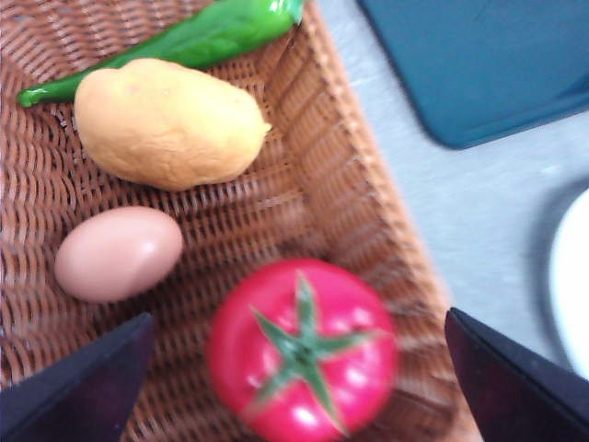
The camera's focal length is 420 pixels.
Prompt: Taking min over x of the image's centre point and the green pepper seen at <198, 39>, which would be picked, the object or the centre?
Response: the object

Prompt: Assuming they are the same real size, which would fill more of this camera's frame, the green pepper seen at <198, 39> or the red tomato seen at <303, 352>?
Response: the red tomato

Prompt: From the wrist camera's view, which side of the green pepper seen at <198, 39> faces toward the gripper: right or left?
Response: right

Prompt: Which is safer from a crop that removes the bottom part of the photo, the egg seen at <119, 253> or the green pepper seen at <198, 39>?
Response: the green pepper

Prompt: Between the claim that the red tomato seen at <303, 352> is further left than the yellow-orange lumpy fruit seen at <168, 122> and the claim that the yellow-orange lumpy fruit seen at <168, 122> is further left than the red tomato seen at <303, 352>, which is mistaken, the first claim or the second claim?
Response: the first claim

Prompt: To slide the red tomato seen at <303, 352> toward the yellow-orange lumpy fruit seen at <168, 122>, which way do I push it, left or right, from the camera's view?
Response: left

